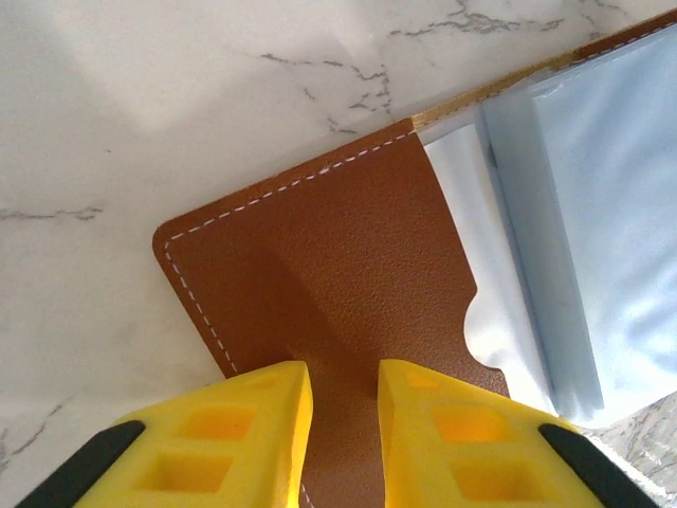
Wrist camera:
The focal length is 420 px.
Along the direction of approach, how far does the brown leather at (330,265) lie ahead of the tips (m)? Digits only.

0.007

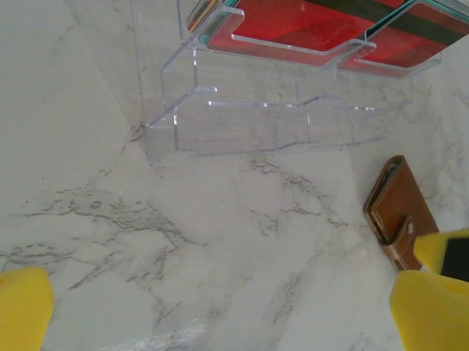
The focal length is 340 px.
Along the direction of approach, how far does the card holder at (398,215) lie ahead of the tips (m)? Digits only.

0.197

